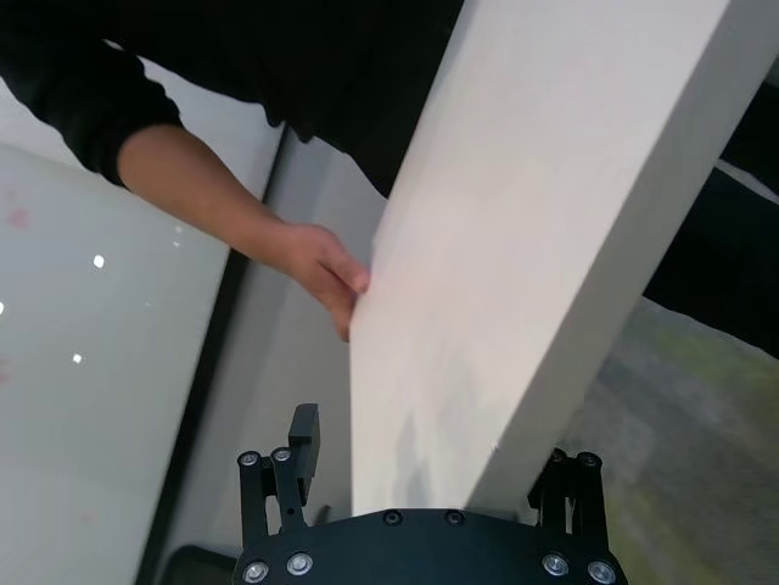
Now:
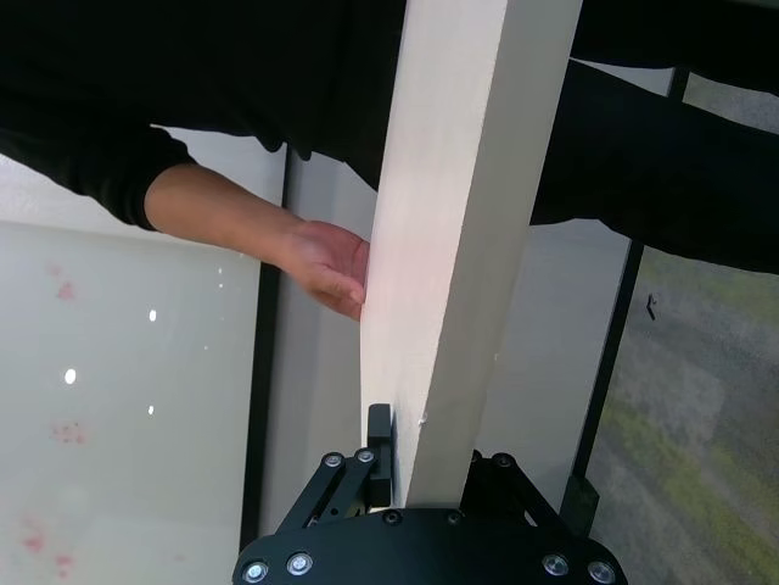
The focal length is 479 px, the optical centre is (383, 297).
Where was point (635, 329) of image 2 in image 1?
hidden
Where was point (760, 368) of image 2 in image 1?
[692, 426]
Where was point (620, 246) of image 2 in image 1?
hidden
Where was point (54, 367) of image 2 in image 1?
out of view
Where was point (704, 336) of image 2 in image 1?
[646, 387]
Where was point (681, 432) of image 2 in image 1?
[608, 473]
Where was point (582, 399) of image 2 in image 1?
hidden
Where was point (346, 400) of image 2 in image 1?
[292, 387]
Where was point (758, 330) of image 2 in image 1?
[698, 391]
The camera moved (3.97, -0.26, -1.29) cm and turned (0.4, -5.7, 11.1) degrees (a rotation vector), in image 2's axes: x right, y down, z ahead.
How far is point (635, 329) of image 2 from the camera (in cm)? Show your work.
Match in image 1: hidden, so can't triangulate
Estimated depth ≈ 129.8 cm
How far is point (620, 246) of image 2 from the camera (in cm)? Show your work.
Match in image 1: hidden, so can't triangulate
Estimated depth ≈ 133.3 cm
